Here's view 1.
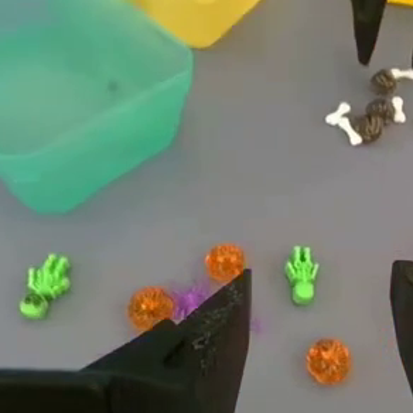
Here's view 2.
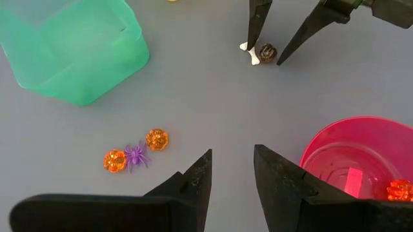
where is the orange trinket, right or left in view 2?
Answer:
left
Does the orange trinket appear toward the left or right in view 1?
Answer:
right
